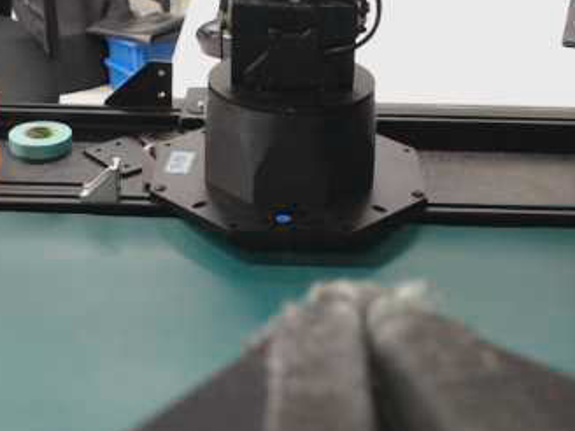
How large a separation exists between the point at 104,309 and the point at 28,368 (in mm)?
74

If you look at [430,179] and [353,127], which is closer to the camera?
[353,127]

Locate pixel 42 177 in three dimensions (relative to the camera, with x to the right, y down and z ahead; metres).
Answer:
(-0.184, -0.028, 0.857)

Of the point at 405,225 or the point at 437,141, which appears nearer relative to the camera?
the point at 405,225

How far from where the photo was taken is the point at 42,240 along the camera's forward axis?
774 millimetres

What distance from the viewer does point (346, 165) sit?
2.561 feet

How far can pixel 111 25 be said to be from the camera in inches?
90.81

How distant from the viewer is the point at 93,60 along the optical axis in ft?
7.506

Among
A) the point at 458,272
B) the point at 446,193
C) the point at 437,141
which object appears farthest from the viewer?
the point at 437,141

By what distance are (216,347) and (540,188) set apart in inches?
13.07

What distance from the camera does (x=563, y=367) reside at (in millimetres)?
669

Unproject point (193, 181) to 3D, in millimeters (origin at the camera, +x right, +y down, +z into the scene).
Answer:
(-68, -25, 828)

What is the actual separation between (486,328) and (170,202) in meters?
0.241

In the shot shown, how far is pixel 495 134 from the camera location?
94.8 cm

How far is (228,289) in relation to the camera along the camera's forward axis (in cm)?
72.9

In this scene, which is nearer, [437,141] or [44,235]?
[44,235]

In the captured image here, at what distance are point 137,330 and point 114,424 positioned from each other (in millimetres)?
93

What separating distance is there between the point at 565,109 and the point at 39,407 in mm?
565

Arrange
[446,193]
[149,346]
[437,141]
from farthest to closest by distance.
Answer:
[437,141] → [446,193] → [149,346]

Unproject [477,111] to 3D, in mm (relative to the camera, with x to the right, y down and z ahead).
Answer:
(160, -88, 970)

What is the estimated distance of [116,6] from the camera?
7.764 ft

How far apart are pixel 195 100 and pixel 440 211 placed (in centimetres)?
27.1

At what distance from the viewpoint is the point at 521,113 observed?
97.1 centimetres
